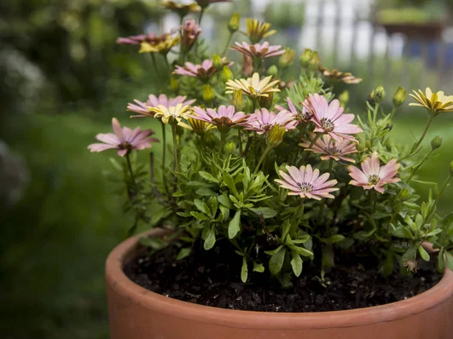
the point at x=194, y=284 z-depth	75.0 centimeters
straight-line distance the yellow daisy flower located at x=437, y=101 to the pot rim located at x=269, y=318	22.5 centimeters
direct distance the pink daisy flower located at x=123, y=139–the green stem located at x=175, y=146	8.2 centimeters
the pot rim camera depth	64.2 centimeters
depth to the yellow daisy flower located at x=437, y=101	68.3 centimeters
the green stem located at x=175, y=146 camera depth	70.8 centimeters
